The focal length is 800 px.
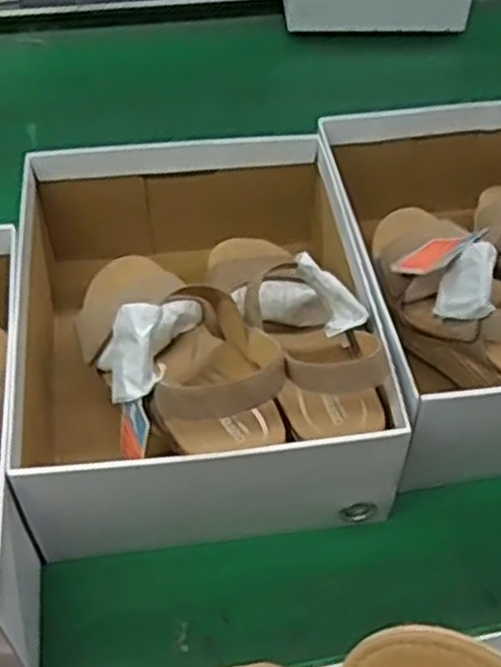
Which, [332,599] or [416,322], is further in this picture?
[416,322]

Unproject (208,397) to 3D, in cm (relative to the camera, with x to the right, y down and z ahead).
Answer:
(-2.4, 3.7, 45.7)

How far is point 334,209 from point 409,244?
2.78 inches

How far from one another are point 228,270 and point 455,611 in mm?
296

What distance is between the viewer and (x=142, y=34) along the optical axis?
38.06 inches

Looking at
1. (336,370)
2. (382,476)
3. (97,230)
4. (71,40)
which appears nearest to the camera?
(336,370)

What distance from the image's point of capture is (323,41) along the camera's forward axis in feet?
3.264

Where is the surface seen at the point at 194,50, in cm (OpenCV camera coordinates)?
(-6.4, -32.5, 96.2)

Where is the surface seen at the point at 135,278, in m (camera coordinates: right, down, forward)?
(-0.090, -0.042, 0.635)

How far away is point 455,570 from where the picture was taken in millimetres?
505

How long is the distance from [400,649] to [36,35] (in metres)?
0.867

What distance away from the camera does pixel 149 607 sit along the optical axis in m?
0.500

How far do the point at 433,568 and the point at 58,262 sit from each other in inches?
16.06

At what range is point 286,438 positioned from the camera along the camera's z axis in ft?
1.609

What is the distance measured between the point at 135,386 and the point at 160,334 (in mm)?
102

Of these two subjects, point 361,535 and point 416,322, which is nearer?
point 361,535

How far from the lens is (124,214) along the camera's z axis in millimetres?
690

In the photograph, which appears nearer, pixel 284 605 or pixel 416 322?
pixel 284 605

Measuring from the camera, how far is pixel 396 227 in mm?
675

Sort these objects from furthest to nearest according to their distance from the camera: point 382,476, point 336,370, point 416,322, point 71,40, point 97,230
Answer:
1. point 71,40
2. point 97,230
3. point 416,322
4. point 382,476
5. point 336,370

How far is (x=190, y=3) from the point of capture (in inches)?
40.39

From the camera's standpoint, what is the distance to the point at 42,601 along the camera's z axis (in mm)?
502

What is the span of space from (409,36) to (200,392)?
0.696m
